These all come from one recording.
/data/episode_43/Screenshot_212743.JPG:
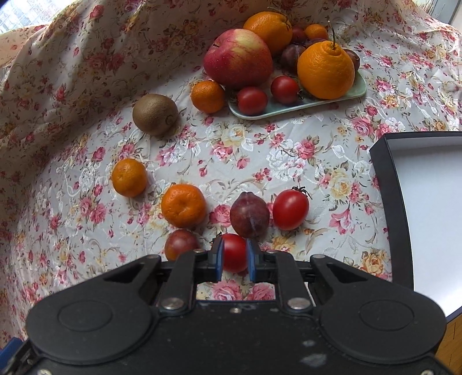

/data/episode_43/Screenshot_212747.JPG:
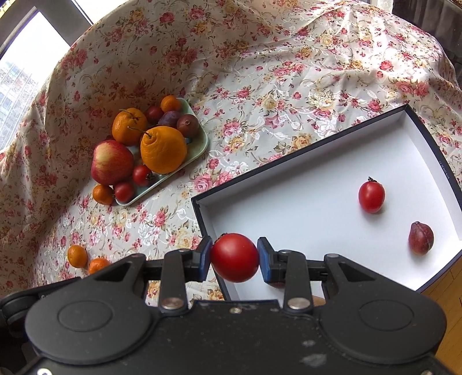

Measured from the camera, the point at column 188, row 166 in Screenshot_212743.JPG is 23.5 centimeters away.
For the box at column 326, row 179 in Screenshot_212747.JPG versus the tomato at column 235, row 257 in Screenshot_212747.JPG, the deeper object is the box.
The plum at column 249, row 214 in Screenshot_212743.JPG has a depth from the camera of 18.0 centimeters.
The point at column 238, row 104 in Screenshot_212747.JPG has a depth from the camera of 33.6 centimeters.
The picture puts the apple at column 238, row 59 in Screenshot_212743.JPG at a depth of 19.1 centimeters.
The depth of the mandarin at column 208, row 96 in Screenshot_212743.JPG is 22.2 centimeters.
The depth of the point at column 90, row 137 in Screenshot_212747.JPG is 33.1 centimeters.
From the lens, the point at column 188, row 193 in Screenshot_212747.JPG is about 30.2 centimeters away.
